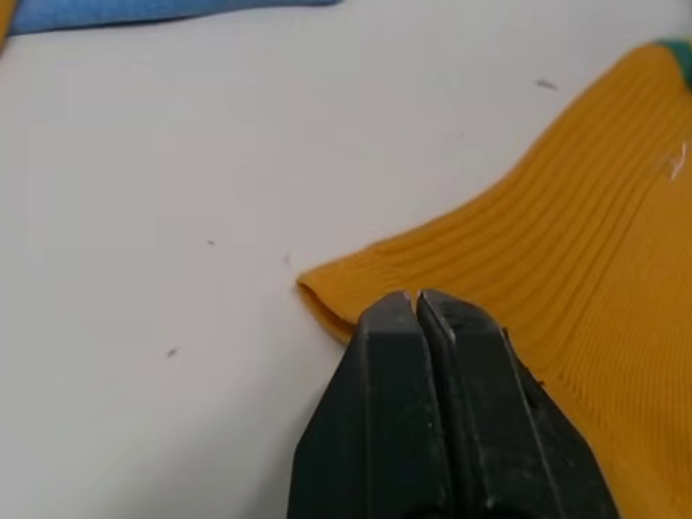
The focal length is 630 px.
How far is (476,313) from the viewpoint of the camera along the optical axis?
0.083 meters

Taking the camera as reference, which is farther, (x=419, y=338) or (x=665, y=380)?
(x=665, y=380)

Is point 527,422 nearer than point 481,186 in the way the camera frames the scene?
Yes

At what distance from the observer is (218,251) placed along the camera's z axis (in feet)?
0.440

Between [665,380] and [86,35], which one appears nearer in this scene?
[665,380]

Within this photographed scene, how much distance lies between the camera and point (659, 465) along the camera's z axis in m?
0.106

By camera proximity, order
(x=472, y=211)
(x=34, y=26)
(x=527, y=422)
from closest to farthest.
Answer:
(x=527, y=422) → (x=472, y=211) → (x=34, y=26)

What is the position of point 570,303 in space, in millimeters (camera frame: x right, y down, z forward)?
(47, 9, 129)

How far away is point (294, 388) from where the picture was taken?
0.377 feet

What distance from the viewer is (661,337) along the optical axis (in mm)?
126

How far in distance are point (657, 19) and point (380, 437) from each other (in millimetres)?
232

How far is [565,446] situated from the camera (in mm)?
64

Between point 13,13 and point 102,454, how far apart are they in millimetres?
145

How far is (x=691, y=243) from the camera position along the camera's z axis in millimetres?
146

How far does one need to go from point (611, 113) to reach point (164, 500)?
15.9 centimetres

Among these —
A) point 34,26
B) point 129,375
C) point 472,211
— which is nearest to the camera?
point 129,375

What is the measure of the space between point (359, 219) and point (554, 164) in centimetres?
5.9

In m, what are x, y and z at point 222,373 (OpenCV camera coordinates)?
(-0.022, 0.021, 0.116)

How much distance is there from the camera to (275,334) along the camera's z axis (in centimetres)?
12.2

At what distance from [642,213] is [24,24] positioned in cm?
18.0

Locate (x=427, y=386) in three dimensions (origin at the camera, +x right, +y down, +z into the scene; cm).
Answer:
(0.9, 1.4, 6.7)

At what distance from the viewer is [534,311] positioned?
127 mm
